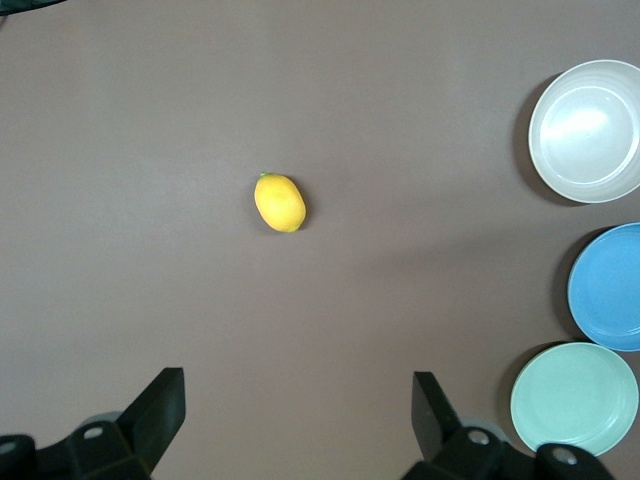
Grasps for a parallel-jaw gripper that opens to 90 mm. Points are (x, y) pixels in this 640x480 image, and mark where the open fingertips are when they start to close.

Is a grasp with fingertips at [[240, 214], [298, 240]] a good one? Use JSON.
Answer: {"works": false, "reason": "slips"}

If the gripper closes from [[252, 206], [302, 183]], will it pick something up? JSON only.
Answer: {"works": true}

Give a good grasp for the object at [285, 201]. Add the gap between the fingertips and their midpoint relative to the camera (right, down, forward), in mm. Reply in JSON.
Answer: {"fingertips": [[254, 213], [306, 189]], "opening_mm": 82, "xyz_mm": [-61, -61, 553]}

